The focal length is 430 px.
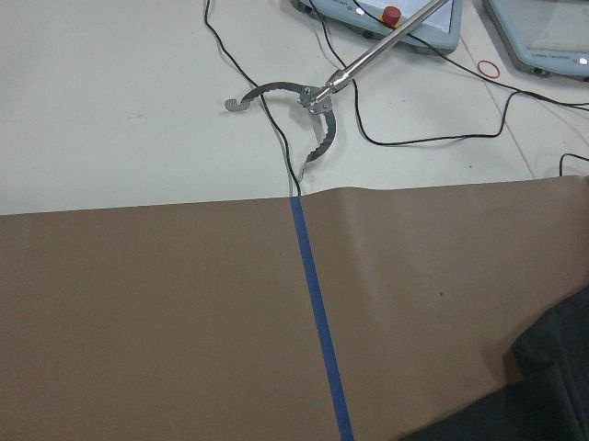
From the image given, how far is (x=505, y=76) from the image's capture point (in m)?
0.746

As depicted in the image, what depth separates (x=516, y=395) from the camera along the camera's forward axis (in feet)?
1.194

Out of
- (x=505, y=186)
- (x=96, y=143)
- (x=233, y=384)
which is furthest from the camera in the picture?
(x=96, y=143)

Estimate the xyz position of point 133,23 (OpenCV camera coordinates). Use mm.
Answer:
(-238, -296, 632)

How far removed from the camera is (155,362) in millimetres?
325

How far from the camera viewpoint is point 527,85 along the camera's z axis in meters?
0.746

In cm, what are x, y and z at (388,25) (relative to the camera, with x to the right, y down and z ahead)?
(15.2, -32.0, 69.1)

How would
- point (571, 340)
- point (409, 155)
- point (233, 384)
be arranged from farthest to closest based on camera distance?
point (409, 155)
point (571, 340)
point (233, 384)

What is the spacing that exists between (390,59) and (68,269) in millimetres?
587

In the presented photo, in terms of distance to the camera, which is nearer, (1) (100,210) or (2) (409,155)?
(1) (100,210)

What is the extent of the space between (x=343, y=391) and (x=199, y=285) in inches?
5.74

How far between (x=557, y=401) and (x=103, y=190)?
1.635 feet

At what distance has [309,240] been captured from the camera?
398mm

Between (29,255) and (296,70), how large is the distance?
0.458 meters

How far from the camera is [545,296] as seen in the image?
421mm

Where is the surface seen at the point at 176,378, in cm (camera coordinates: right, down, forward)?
(-8.9, 11.8, 32.3)

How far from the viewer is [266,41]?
2.198 feet

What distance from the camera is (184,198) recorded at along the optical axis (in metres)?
0.510

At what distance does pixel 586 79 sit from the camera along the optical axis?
77.2cm

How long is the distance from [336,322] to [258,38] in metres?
0.491

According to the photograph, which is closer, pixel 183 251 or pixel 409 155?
pixel 183 251

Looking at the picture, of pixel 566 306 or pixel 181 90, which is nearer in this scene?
pixel 566 306

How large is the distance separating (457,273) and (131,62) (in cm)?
50.6
